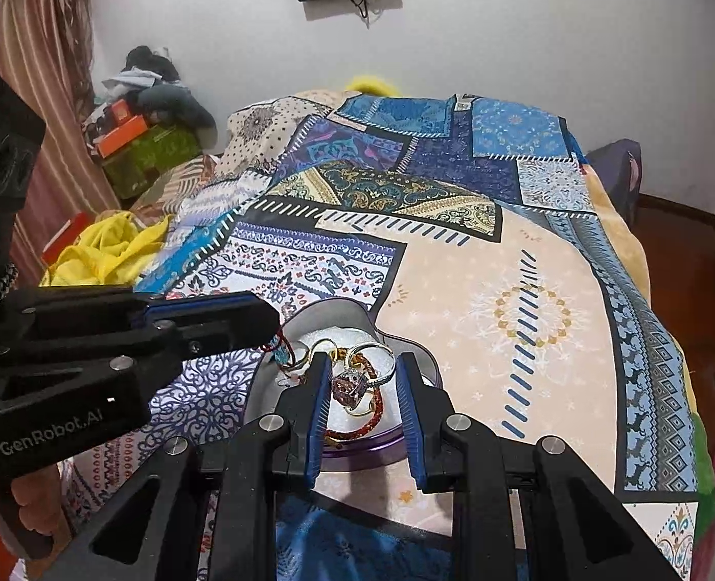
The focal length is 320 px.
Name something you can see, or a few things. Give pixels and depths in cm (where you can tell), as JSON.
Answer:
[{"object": "patchwork bedspread", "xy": [471, 253], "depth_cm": 24.0}, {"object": "braided red bracelet", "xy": [372, 422]}, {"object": "heart-shaped metal tin", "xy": [422, 356]}, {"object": "pink stone", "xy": [350, 384]}, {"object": "beaded blue-and-red bracelet", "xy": [280, 349]}]

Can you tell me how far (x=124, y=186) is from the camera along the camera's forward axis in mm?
1334

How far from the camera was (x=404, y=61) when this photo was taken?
1043mm

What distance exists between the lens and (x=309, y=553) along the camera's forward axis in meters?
0.111

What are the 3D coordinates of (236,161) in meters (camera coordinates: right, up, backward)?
(-0.241, 0.255, -0.559)

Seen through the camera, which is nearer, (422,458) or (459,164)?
(422,458)

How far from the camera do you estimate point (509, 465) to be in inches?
2.46

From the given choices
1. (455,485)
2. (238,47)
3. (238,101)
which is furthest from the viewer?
(238,101)

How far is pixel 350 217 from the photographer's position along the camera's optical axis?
27.8 centimetres

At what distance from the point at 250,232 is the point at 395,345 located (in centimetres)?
19.8

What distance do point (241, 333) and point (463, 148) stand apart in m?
0.565

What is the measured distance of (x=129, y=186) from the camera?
133.3cm

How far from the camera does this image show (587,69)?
0.776 metres

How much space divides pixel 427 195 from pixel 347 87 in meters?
1.219

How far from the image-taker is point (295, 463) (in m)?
0.068

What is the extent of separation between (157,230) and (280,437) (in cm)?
69.0

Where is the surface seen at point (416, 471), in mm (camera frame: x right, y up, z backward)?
(15, -46, -70)

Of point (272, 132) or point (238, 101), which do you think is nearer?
point (272, 132)
